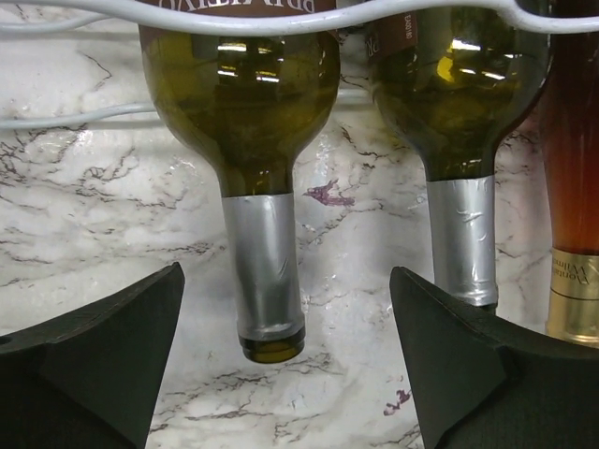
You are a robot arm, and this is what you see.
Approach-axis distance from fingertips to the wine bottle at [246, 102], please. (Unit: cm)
3.1 centimetres
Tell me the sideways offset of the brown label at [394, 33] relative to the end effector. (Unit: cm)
4.2 centimetres to the right
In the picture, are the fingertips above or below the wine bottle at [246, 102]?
below
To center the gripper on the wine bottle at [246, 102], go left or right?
left
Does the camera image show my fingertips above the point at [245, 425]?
yes
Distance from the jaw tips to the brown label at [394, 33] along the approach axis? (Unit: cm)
6.7 centimetres
